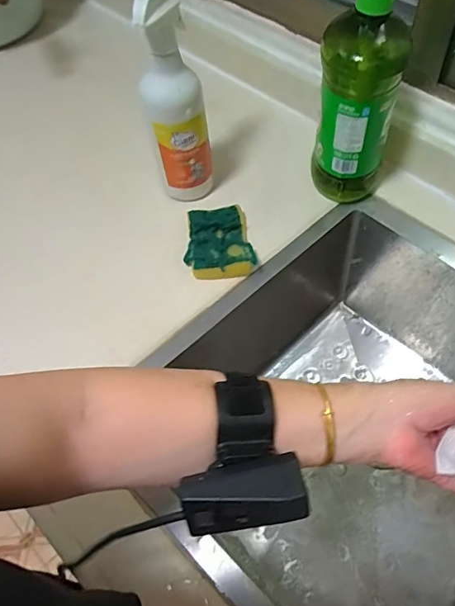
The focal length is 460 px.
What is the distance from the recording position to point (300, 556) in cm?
52.8

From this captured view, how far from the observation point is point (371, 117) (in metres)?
0.492

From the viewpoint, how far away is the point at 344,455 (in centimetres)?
29.8

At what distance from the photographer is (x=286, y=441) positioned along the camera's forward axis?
0.937ft

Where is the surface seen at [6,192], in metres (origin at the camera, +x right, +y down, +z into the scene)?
(-0.301, -0.151, 0.683)

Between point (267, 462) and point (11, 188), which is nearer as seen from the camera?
point (267, 462)

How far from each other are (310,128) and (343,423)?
0.464 meters

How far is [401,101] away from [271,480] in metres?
0.532

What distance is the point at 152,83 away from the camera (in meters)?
0.509

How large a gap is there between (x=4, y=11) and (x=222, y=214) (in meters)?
0.534

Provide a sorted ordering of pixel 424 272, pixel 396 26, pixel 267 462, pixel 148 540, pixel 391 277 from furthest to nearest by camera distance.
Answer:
pixel 391 277 → pixel 424 272 → pixel 396 26 → pixel 148 540 → pixel 267 462

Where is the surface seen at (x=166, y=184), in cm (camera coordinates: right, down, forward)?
(-7.3, -14.8, 59.7)

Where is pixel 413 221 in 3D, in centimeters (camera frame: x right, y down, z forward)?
(24.8, -10.7, 58.8)

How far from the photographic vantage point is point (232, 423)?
280 mm

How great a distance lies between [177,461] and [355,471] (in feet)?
1.251

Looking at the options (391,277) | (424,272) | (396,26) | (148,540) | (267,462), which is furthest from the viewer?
(391,277)

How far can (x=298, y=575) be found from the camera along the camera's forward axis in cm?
51.9

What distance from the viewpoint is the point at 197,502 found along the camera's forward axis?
0.837 ft

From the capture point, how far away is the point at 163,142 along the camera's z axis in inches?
21.15

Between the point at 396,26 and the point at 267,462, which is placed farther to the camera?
the point at 396,26

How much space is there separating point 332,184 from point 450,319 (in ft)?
0.777

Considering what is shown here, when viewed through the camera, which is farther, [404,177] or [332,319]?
[332,319]

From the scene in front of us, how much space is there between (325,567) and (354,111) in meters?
0.515
